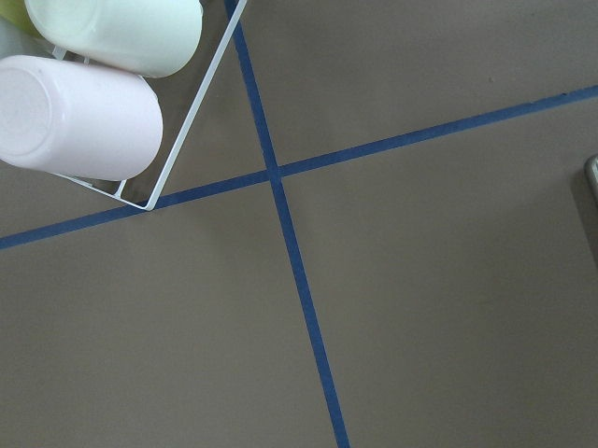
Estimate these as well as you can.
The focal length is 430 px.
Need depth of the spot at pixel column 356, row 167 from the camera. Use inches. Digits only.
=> 15.0
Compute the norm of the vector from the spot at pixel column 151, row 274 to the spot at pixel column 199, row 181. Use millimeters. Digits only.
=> 91
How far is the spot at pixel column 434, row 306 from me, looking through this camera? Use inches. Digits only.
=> 14.7
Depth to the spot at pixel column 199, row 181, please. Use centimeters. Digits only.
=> 38.2
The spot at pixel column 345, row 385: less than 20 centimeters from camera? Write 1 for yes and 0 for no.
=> 0
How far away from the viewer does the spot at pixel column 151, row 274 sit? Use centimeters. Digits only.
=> 37.7
